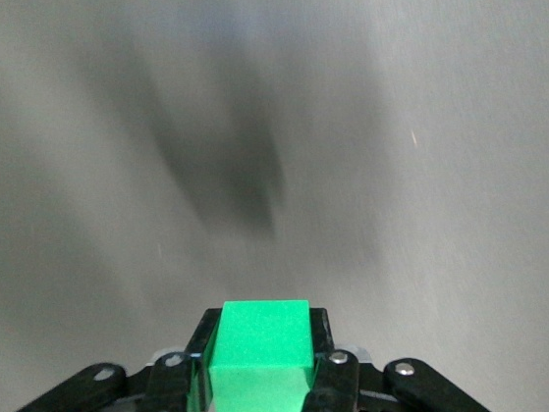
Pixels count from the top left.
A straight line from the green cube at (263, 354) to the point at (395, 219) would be 0.099 m long.
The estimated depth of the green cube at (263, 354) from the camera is 0.129 m.
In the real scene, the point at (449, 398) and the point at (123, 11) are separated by 0.184 m, point to point.
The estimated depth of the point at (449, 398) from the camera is 0.095 m.
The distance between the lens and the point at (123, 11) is 0.162 m.
